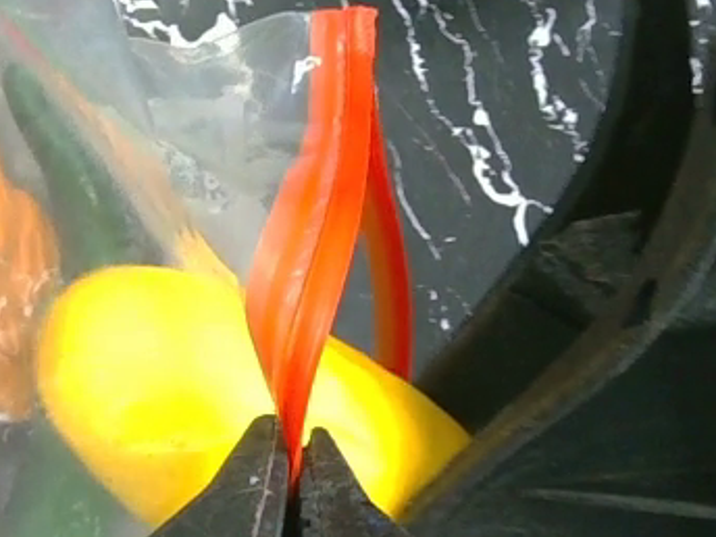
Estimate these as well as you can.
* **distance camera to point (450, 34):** 40 cm
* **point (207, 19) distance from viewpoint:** 34 cm
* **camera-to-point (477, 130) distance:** 40 cm
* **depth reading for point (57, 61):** 29 cm
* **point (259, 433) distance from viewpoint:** 13 cm
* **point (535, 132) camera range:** 42 cm
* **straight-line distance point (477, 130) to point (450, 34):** 4 cm
